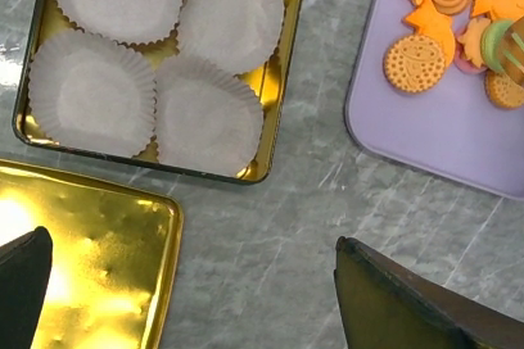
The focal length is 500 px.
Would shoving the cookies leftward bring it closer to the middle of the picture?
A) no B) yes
B
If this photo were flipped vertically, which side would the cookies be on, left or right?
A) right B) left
A
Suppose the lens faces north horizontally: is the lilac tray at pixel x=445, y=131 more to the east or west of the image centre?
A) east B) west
A
